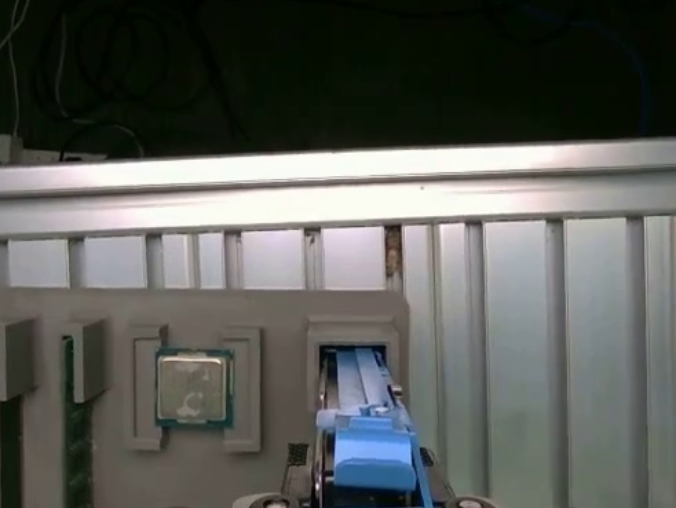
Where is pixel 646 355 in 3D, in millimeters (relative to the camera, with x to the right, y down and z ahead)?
(154, 51, 271)

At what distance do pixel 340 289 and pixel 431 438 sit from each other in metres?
0.085

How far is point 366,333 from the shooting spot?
0.236 m

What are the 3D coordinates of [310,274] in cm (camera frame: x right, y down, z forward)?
(-1.4, 1.0, 27.2)

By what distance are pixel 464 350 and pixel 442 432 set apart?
0.043 m

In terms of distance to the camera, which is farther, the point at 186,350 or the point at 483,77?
the point at 483,77

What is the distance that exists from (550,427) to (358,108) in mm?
900

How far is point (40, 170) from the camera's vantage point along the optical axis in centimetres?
27.0

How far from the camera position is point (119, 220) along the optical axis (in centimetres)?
27.2

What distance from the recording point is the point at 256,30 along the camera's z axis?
108.0 cm

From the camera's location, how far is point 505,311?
271 mm

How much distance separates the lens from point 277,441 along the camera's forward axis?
26.5 cm

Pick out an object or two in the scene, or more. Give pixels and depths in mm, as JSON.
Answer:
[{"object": "processor chip", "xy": [192, 388], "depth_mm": 253}, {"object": "disk", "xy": [373, 463], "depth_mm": 117}, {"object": "slatted metal table", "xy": [552, 333], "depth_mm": 271}, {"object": "grey holder plate", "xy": [265, 311], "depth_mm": 264}, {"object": "memory stick", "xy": [75, 448], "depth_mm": 251}]

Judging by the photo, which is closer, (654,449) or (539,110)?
(654,449)

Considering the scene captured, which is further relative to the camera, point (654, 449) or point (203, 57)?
point (203, 57)

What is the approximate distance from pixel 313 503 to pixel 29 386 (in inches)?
8.03

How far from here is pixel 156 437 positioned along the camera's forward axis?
25.7 centimetres

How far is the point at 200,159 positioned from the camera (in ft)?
0.885
